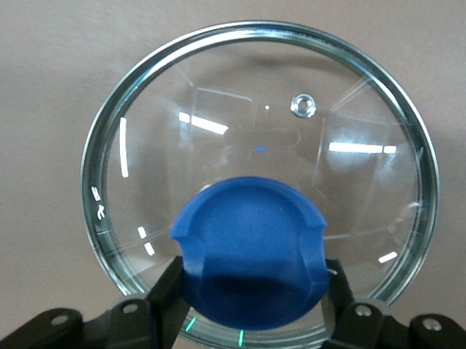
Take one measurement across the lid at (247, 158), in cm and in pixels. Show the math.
True size ≈ 16.5 cm
Edges: (84, 153), (436, 165)
Size in pixels = √((436 − 84)² + (165 − 153)²) = 352 px
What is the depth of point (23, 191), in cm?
22.6
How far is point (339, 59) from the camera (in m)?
0.166
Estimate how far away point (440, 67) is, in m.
0.222
